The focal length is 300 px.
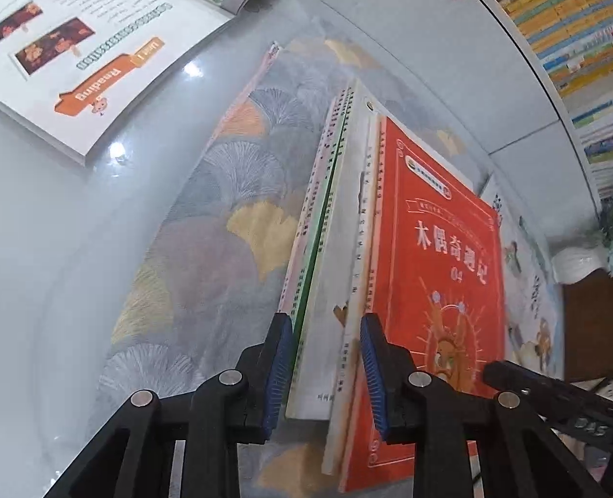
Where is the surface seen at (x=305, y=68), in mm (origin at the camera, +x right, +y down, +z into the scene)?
(-4, -167, 241)

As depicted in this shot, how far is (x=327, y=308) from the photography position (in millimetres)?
138

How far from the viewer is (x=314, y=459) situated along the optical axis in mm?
148

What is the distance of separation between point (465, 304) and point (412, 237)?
0.225ft

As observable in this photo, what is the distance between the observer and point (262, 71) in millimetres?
212

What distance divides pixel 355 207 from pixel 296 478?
6.45 inches

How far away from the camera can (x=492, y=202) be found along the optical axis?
39.0cm

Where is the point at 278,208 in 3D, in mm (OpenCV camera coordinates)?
(-17, -24, 182)

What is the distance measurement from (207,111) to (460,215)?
0.20 metres

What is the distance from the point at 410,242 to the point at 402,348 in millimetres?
88

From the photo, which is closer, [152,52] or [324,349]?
[324,349]

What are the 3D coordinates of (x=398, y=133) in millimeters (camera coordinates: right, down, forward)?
(64, -82, 193)

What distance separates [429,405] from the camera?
66mm

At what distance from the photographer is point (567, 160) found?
1.305ft

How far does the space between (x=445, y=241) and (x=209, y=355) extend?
0.16m

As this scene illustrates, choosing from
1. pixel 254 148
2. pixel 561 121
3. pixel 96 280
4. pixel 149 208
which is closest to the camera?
pixel 96 280

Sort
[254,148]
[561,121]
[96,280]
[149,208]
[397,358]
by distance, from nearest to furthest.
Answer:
[397,358], [96,280], [149,208], [254,148], [561,121]

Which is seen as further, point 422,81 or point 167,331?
point 422,81

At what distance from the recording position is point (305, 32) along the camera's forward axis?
0.867 ft

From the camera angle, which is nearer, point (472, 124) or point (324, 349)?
point (324, 349)

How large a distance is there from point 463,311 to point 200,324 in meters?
0.17

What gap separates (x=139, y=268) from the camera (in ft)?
0.43

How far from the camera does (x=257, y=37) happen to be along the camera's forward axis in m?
0.22
